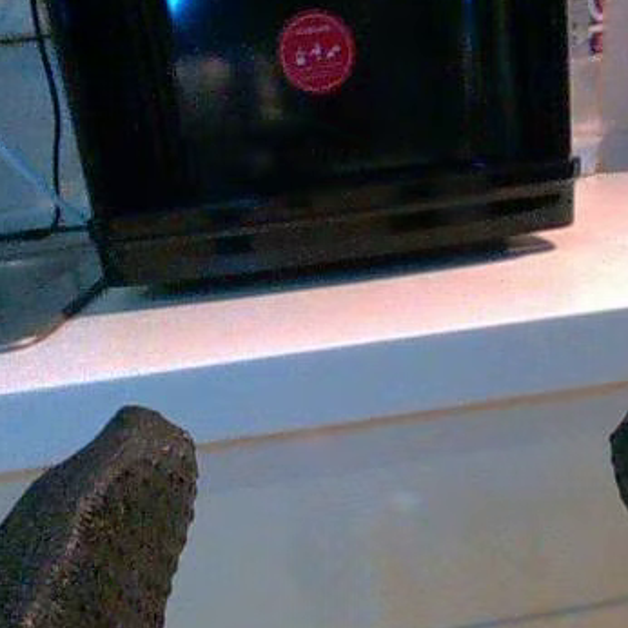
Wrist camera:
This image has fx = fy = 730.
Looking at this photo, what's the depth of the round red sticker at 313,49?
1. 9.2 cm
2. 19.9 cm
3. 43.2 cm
3.
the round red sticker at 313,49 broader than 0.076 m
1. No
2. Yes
1.
